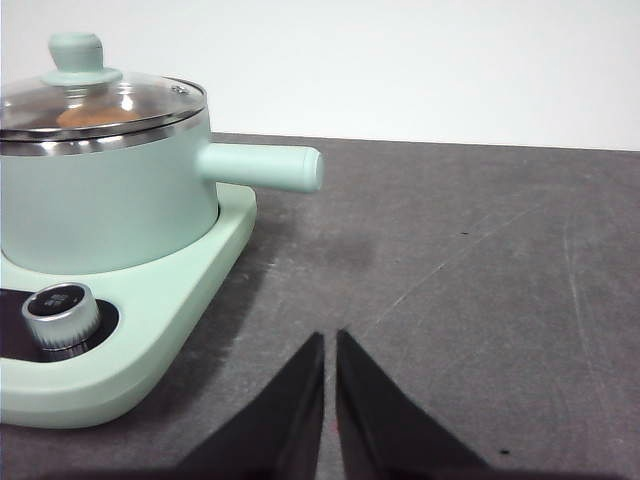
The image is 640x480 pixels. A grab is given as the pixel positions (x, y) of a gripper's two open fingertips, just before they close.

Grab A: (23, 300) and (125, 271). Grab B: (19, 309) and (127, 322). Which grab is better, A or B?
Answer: B

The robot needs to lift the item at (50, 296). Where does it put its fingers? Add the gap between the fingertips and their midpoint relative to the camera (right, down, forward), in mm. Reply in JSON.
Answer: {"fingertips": [[5, 343], [119, 304]], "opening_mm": 55, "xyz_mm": [-140, 45, 241]}

